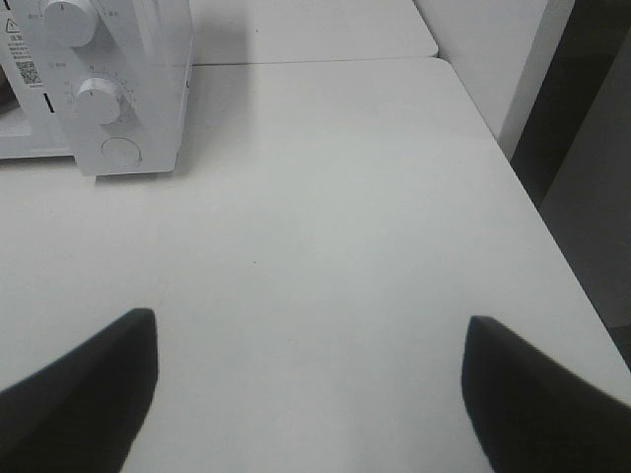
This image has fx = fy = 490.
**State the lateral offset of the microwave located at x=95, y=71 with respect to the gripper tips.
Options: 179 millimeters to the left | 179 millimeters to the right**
179 millimeters to the left

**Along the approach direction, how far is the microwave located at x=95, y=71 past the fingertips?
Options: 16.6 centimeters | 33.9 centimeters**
33.9 centimeters

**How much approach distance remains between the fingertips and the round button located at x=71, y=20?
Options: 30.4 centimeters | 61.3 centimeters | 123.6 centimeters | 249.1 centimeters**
30.4 centimeters

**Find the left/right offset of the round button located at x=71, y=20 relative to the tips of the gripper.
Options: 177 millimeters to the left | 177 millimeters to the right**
177 millimeters to the left

